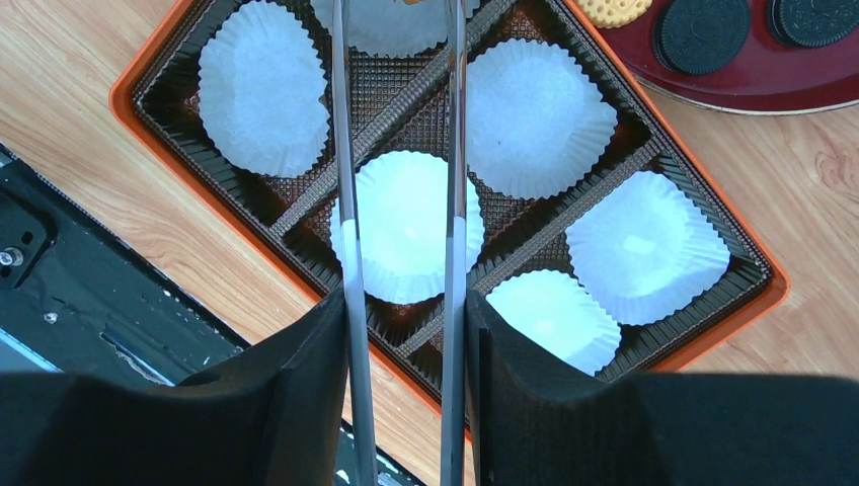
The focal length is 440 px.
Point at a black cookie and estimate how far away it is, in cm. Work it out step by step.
Pixel: (702, 27)
Edges: (653, 37), (747, 37)
Span in the image = 747 - 653 = 94 px
Actual span ≈ 4.7 cm
Depth = focal length × actual span / span in the image = 440 × 4.7 / 94 = 22.0 cm
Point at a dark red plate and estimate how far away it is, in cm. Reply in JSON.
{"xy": [777, 80], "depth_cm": 24.1}
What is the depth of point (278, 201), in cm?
26.2
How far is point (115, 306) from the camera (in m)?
0.322
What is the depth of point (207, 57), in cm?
23.8
